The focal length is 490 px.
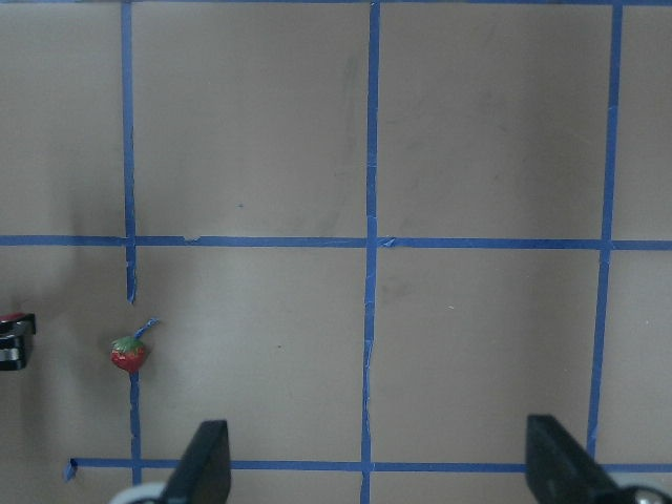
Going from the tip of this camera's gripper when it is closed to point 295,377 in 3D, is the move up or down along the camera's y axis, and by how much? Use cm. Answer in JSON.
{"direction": "down", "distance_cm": 7.1}

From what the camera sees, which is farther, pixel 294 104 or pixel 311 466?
pixel 311 466

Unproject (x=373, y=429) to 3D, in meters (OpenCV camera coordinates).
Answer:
(0.038, 0.184, 0.510)

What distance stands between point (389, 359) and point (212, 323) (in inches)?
7.31

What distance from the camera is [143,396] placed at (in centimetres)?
50.8

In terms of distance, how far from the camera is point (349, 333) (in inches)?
19.79

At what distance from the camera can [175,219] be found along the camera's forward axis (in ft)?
1.62

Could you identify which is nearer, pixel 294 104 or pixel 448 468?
pixel 294 104

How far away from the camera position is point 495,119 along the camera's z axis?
0.48 meters

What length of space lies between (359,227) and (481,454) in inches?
10.68

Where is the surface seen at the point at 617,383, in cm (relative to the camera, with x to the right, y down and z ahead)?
(29.2, 13.5, 50.6)

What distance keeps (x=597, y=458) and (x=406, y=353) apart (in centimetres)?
23.3

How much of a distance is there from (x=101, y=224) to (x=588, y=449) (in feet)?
1.83

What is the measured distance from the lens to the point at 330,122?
19.09 inches

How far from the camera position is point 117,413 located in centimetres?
50.9

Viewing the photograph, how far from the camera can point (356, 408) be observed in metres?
0.51

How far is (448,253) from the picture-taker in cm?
49.6

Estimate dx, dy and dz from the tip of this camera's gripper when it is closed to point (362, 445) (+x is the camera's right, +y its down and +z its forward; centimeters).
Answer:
(1.4, 14.4, 35.1)

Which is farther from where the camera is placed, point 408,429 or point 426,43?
point 408,429

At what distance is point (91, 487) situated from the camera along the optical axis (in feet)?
1.69

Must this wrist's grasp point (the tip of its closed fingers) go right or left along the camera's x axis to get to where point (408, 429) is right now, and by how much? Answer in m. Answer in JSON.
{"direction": "right", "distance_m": 0.063}

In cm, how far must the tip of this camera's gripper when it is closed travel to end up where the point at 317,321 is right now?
34.3

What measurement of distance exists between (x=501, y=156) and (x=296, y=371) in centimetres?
30.1

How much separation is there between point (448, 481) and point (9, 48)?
2.062 feet

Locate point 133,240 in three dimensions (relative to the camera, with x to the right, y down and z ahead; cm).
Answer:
(-20.7, -1.3, 49.5)
